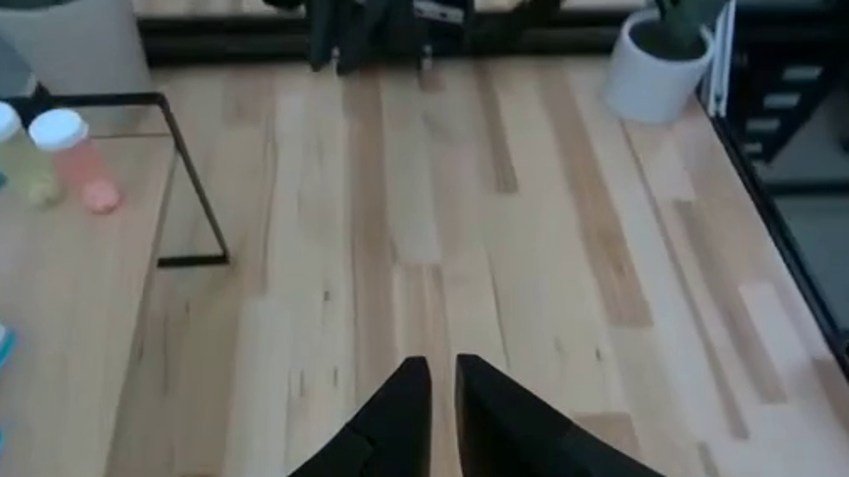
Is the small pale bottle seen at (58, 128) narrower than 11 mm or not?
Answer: No
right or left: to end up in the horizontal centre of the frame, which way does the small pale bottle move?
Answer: right
